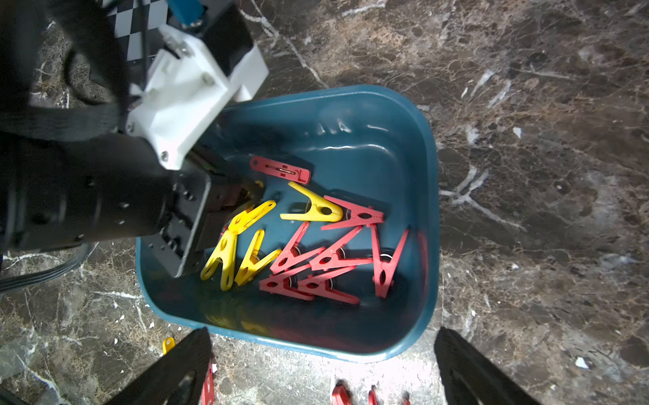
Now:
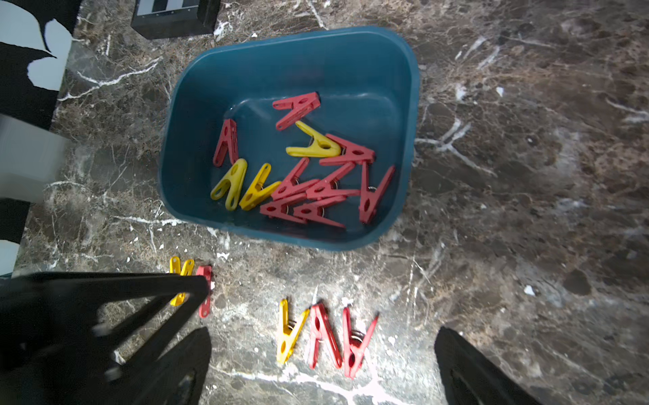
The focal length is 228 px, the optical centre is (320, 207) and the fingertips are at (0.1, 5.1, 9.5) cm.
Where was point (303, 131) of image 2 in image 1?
[298, 191]
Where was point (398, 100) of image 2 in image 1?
[403, 153]
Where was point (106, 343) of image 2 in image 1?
out of view
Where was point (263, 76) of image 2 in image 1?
[244, 135]
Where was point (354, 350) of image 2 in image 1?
out of view
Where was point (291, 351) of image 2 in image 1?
out of view
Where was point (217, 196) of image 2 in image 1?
[207, 275]
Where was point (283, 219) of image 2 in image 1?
[286, 297]
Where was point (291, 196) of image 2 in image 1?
[294, 269]
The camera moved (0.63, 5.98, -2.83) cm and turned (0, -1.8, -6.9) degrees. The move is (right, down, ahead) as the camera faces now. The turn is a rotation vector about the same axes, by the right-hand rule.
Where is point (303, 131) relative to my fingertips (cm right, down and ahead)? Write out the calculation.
In image 1: (298, 191)
Lens distortion: small, but non-square pixels can throw off triangulation
Depth by eye ~ 25.3 cm
Right of the camera ~ -1.9 cm
Down from the camera ~ -7.9 cm
From the fingertips = (right, down, depth) - fingertips = (-1.9, -7.9, 25.3) - (0.1, 5.1, 9.5) = (-2.0, -13.0, 15.8) cm
Between the fingers? no
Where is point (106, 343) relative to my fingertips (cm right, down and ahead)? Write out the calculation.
In image 1: out of view, so can't triangulate
Depth by eye ~ 10.8 cm
Right of the camera ~ -10.2 cm
Down from the camera ~ 6.0 cm
From the fingertips = (right, down, depth) - fingertips = (-10.2, 6.0, 10.8) - (0.1, 5.1, 9.5) = (-10.3, 0.9, 1.3) cm
Between the fingers? no
